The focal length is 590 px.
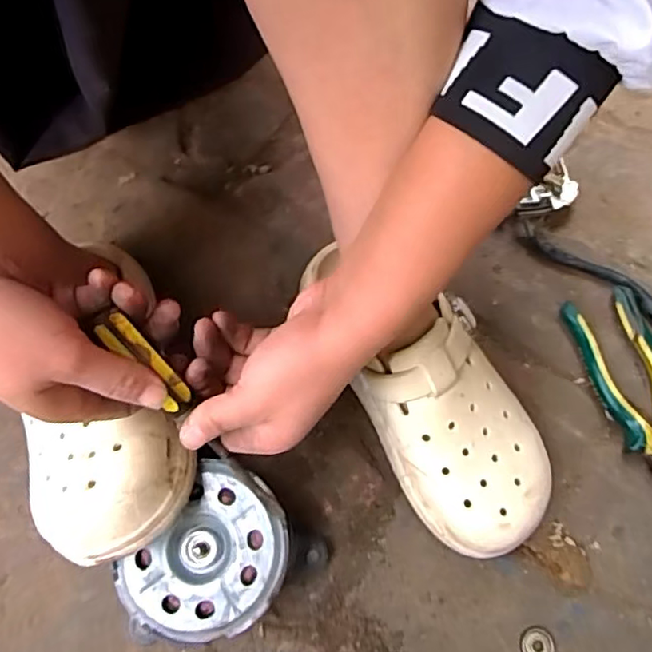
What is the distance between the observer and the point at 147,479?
0.34 metres

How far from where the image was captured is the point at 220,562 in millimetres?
373

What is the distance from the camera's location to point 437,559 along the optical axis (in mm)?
432

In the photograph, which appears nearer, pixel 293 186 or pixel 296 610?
pixel 296 610

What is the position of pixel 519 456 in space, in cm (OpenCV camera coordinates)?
(13.2, 8.9, 40.0)

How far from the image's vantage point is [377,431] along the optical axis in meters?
0.45

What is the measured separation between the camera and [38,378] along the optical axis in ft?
0.89

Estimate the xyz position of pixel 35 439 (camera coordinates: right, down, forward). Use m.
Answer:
(-0.186, 0.073, 0.387)

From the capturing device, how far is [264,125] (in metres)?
0.56

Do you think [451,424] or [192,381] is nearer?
[192,381]

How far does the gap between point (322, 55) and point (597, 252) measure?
1.109 ft

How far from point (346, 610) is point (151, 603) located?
13.7 cm

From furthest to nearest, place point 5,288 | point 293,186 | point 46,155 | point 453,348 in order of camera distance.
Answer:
point 293,186, point 453,348, point 46,155, point 5,288

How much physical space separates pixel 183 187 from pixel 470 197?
0.34 m

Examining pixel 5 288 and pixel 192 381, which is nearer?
pixel 5 288

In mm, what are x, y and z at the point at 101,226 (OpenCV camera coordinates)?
(-198, -88, 523)

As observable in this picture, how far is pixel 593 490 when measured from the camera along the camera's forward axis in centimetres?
44.2

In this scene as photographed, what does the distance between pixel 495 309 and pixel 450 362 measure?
0.397 feet

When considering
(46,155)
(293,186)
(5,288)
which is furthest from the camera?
(293,186)

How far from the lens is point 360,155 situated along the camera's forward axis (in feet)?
0.96

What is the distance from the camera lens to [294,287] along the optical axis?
493 millimetres

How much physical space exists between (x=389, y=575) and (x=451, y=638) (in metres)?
0.06

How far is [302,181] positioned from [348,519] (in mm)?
289
